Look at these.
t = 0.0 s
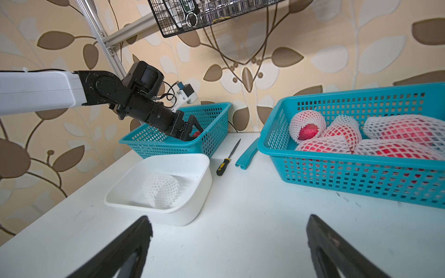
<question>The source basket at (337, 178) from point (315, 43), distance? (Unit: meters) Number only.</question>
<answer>0.317</answer>
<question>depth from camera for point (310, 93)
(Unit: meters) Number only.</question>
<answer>0.455</answer>
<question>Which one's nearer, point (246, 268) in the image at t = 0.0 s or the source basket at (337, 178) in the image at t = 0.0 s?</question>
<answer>point (246, 268) in the image at t = 0.0 s</answer>
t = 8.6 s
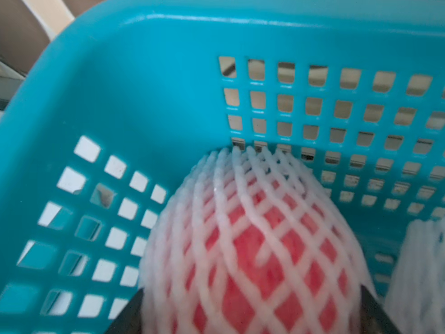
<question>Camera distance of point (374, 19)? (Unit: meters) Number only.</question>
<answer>0.074</answer>
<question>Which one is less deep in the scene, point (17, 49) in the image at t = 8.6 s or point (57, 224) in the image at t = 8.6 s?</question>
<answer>point (57, 224) in the image at t = 8.6 s</answer>
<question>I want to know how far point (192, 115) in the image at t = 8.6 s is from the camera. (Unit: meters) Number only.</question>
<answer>0.124</answer>
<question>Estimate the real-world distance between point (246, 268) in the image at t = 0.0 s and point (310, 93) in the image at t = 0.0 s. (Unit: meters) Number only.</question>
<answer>0.432</answer>
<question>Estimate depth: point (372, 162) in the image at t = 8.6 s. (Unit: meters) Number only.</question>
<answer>0.117</answer>
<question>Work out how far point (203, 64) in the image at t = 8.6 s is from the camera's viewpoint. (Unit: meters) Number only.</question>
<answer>0.101</answer>
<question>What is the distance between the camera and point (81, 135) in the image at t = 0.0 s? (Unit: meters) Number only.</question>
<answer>0.627</answer>
